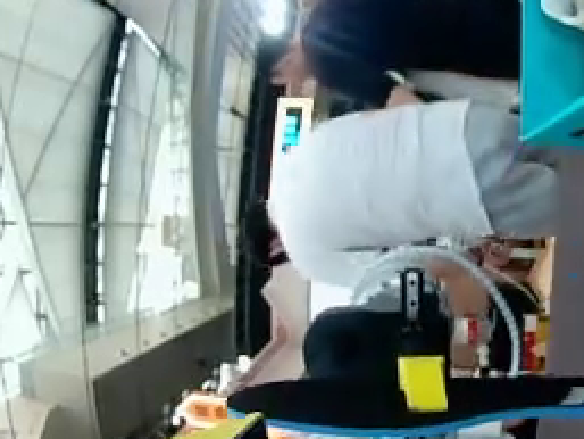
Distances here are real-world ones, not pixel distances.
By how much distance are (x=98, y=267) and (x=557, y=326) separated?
20.039ft

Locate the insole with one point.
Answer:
(455, 403)

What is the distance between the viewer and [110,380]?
5.39 metres

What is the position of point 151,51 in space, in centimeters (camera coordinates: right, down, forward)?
(-215.3, -235.8, 642.9)

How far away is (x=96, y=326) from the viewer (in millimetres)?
5910

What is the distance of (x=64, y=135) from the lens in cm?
552.6

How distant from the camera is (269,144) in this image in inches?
295.30

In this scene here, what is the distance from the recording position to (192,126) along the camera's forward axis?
22.152 ft

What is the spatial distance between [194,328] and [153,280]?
0.91m

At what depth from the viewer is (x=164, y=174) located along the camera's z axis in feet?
22.80

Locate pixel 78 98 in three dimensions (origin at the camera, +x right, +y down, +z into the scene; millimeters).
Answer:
(-2874, -1531, 5682)

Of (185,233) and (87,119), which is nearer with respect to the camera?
(87,119)

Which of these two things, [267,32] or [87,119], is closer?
[87,119]

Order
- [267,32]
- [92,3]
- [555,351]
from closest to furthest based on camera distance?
1. [555,351]
2. [92,3]
3. [267,32]

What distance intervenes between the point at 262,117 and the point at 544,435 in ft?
22.75

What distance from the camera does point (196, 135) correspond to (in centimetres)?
679.1

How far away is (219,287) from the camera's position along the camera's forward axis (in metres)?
7.42

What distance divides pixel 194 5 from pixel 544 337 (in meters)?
6.07
